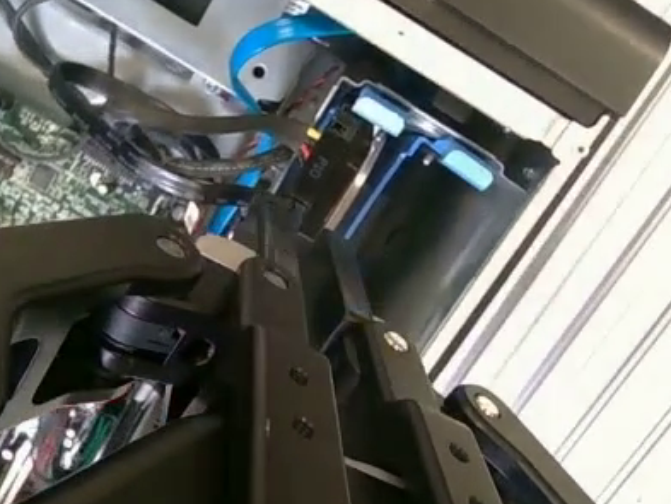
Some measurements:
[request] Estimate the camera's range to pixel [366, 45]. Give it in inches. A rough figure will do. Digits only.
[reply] 8
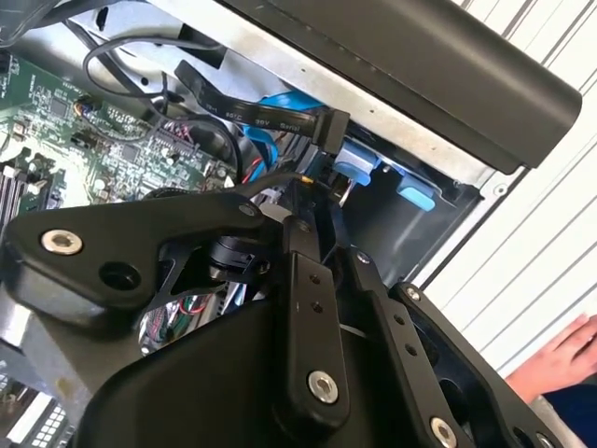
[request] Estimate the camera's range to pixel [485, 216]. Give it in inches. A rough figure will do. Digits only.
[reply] 6
